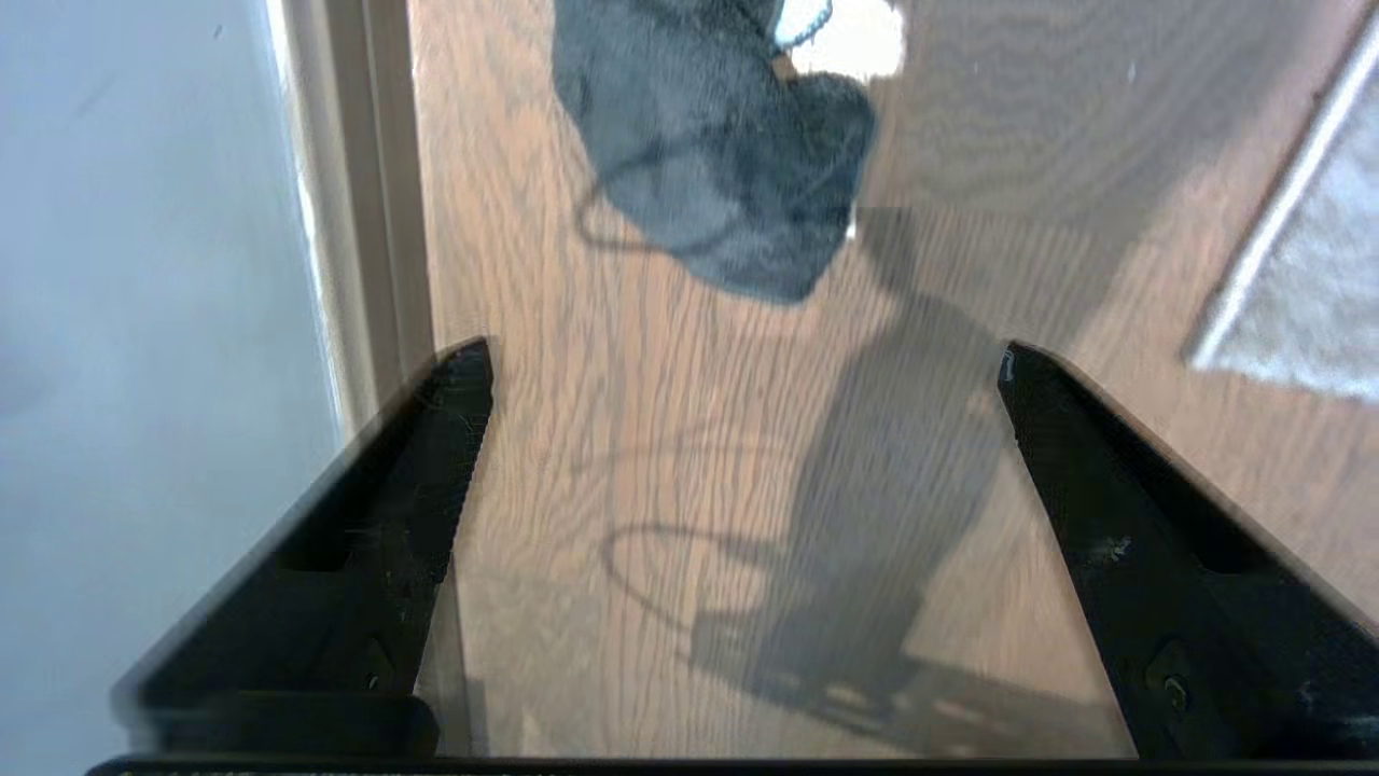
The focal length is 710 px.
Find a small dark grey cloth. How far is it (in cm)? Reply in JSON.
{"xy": [725, 147], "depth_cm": 28.8}
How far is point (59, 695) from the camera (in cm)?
25.9
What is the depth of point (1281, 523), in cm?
36.9
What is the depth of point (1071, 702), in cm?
46.9
